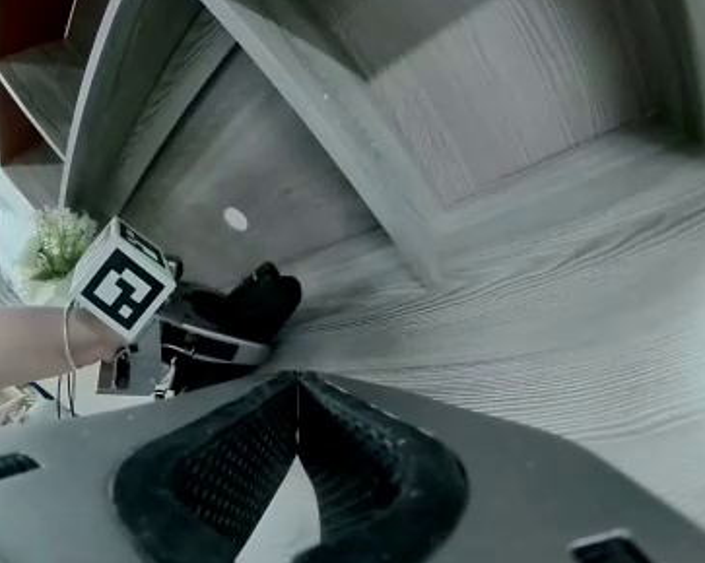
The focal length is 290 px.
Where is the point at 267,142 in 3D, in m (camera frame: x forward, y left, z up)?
(0.327, 0.105, 0.173)

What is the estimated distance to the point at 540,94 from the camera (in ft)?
0.72

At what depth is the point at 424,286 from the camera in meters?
0.25

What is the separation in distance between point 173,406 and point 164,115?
1.293 ft

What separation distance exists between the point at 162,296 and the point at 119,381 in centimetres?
11.6

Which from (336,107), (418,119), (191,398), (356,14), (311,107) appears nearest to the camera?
(191,398)

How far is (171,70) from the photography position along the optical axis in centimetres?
24.6

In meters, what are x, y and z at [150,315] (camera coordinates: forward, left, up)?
(0.203, 0.159, -0.033)

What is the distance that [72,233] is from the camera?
0.33 meters

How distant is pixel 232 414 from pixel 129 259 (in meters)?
0.18

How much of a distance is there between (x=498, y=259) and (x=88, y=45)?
0.60 meters

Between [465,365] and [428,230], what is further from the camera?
[428,230]

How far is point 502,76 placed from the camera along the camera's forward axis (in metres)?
0.22

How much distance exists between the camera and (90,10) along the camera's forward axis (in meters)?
0.20

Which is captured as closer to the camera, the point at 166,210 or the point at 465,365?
the point at 465,365

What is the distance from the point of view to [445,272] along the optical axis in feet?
0.82

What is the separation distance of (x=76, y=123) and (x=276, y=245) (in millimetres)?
333

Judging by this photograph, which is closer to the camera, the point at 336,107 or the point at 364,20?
the point at 336,107

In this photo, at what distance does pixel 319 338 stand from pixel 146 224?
51.4cm

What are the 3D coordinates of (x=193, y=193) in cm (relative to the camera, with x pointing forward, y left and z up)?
(43.0, 26.7, 14.4)

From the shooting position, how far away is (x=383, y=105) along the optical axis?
260 mm

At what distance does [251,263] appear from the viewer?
52.7 cm

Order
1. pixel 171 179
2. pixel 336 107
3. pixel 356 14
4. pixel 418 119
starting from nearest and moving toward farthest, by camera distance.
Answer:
pixel 336 107 < pixel 356 14 < pixel 418 119 < pixel 171 179
